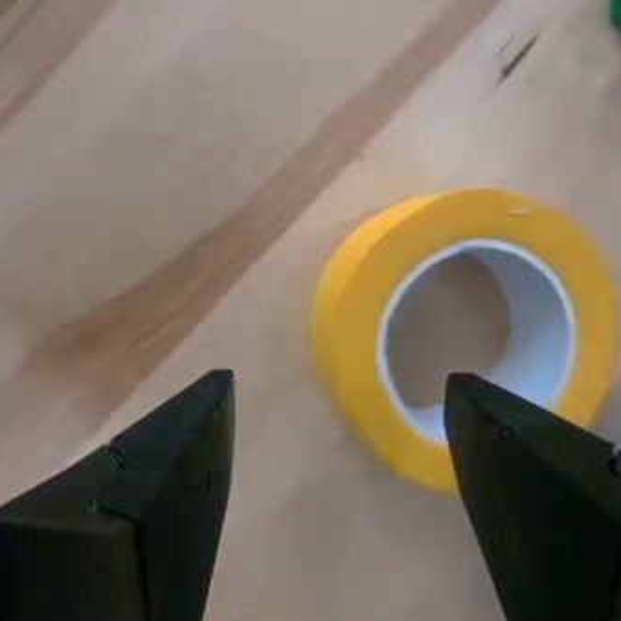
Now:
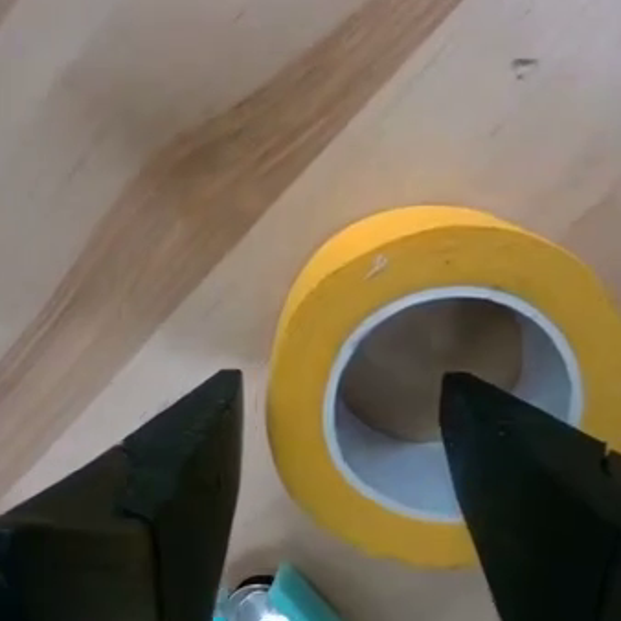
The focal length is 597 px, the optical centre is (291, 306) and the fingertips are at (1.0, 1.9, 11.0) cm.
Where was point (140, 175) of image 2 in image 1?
[31, 355]
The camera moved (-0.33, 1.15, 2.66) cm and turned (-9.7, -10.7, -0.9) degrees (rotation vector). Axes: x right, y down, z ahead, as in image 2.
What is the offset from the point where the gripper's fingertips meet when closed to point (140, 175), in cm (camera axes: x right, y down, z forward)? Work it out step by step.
Match in image 1: (31, 355)
Lens distortion: small
Without the rotation = (31, 355) rotated by (9.7, 10.7, 0.9) degrees = (155, 250)
Shift in y = 250 − 175 = 75 px
Pixels from centre = 250 − 306 = -56 px
Depth = (focal length × move down − pixels from centre × move ahead) / shift = (597 × 1.15 − (-56) × 2.66) / 75 = (686.55 − (-148.96)) / 75 = 835.51 / 75 = 11.1 cm
Right of the camera = (x − centre x) × depth / focal length = (140 − 291) × 11.1 / 597 = -2.8 cm
Down from the camera = (y − centre y) × depth / focal length = (175 − 306) × 11.1 / 597 = -2.4 cm
Offset = (right, down, depth) − fingertips = (-2.8, -2.4, 11.1) − (1.0, 1.9, 11.0) = (-3.8, -4.3, 0.1) cm
Between the fingers? no
